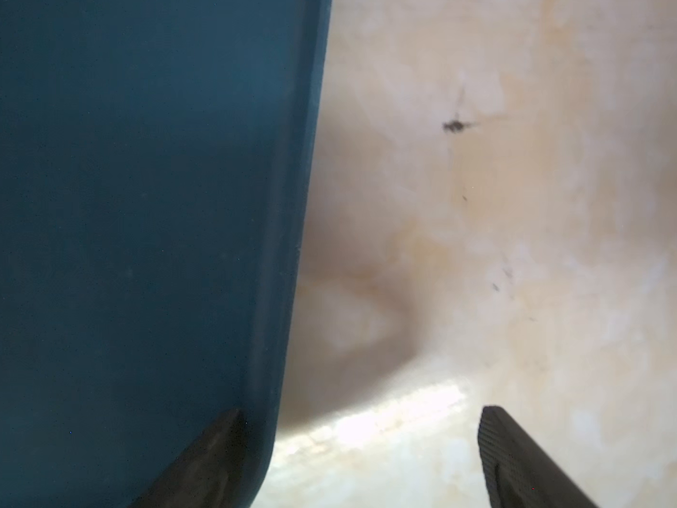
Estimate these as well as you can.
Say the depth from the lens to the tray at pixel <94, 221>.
3.5 inches

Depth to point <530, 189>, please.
4.8 inches

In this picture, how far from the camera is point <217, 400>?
3.8 inches

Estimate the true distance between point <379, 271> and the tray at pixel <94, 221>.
3.2 inches

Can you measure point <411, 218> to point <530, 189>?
2.0 inches

